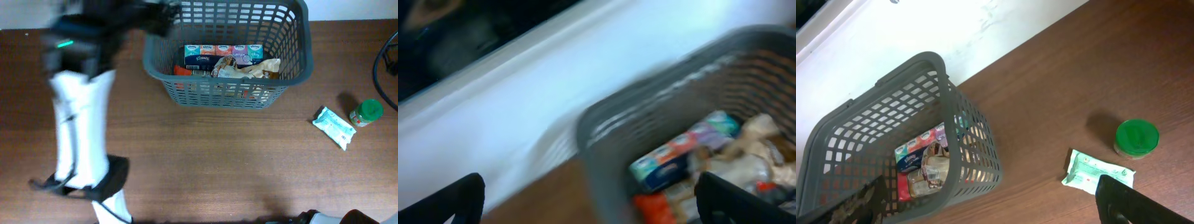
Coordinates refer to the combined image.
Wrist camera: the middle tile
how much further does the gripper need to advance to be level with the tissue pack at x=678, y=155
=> 31.3 cm.
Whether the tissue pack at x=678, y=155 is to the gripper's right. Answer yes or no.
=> Yes.
